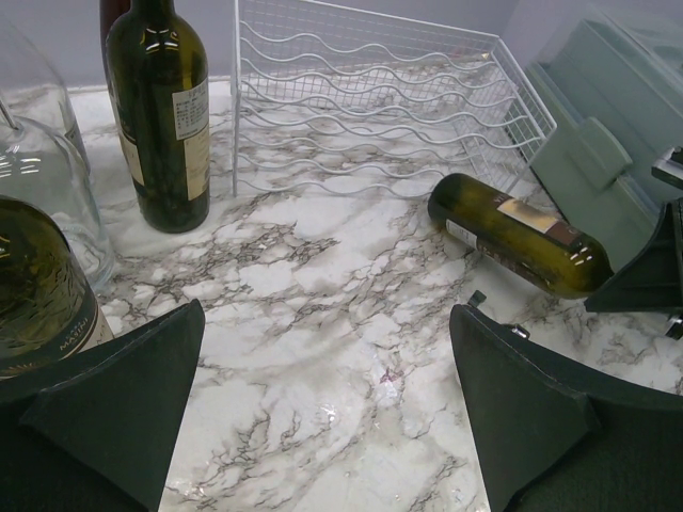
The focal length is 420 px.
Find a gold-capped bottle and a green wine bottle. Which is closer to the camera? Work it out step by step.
Gold-capped bottle: at (53, 320), depth ≈ 22.1 cm
Green wine bottle: at (155, 50), depth ≈ 30.4 cm
Compare the depths: 22.1 < 30.4
Closer to the camera: gold-capped bottle
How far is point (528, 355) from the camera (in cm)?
9.6
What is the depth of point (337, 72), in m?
0.69
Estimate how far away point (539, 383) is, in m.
0.08
